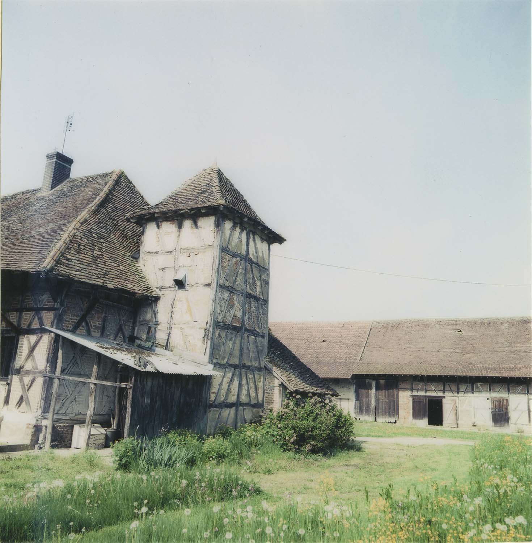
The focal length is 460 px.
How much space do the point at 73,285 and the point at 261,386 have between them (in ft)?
23.9

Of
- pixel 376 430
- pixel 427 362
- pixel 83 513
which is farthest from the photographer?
pixel 427 362

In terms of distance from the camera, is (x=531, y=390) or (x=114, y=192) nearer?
(x=114, y=192)

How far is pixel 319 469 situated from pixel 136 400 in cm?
475

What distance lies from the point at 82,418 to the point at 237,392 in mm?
4708

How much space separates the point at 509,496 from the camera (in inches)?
220

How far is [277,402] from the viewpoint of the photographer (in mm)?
16188

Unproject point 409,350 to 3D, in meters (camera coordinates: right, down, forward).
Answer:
(8.64, 4.79, 27.77)

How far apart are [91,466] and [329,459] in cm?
647

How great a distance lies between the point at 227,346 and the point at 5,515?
30.2ft

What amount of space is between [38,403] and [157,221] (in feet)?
21.7

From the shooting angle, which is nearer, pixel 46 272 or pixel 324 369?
pixel 46 272

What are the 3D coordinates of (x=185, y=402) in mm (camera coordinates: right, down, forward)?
(-2211, 3602, 12656)

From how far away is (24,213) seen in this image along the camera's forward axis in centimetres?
1614

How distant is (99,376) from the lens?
500 inches

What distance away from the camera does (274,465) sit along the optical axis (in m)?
11.2

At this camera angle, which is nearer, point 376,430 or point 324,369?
point 376,430

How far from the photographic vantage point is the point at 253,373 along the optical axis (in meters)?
15.6

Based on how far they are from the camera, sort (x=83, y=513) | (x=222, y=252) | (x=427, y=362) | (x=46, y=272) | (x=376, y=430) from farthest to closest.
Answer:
(x=427, y=362), (x=376, y=430), (x=222, y=252), (x=46, y=272), (x=83, y=513)

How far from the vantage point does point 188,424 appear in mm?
12758

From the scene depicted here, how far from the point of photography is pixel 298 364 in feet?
64.2

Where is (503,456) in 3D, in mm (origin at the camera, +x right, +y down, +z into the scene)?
(5122, 3983, 9938)

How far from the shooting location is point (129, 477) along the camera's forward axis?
7211 mm
